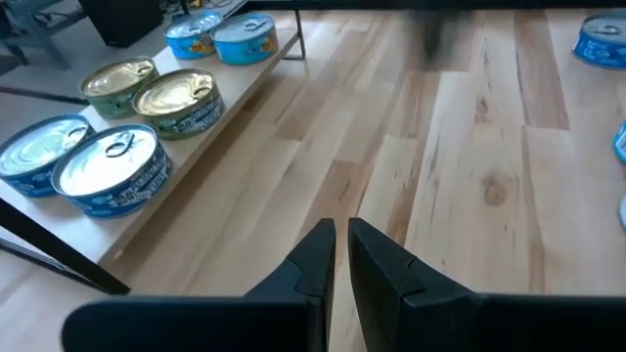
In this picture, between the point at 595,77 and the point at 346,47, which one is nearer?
the point at 595,77

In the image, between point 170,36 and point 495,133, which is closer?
point 495,133

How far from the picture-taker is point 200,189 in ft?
1.083

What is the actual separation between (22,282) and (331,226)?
0.332 metres

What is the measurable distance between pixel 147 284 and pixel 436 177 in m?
0.271

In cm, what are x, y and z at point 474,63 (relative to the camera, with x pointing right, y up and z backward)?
(21.2, 15.4, -41.8)

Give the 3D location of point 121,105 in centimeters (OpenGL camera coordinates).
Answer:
(-21.4, 8.2, -34.9)

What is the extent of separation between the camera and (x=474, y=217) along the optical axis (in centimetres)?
26.1

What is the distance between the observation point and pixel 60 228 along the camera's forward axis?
258mm

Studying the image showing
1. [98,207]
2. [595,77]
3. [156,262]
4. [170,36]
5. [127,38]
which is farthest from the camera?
[127,38]

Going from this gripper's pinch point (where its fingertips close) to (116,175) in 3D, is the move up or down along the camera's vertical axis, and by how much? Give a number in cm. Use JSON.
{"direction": "up", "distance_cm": 2.2}

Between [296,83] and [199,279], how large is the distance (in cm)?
29.3

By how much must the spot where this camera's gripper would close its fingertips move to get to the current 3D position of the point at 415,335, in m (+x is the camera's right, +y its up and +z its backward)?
(0.007, -0.008, 0.056)

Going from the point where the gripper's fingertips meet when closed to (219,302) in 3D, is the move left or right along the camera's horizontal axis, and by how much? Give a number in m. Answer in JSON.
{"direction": "left", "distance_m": 0.021}

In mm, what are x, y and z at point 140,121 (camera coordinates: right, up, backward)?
(-194, 64, -350)

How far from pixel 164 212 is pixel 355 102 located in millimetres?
252

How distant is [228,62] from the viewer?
0.409 meters

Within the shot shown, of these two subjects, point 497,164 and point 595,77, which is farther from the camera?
point 595,77

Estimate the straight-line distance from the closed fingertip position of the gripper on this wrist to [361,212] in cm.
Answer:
17.5

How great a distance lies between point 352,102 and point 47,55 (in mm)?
4028

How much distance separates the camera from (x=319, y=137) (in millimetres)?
359

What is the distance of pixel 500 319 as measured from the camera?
3.6 centimetres

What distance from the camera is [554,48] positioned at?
0.416 meters

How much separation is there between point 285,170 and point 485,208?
0.189 m

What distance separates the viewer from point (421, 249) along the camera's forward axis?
0.816 ft

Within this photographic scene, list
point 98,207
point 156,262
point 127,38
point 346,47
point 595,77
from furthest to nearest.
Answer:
point 127,38
point 346,47
point 595,77
point 156,262
point 98,207

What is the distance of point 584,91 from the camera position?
348 mm
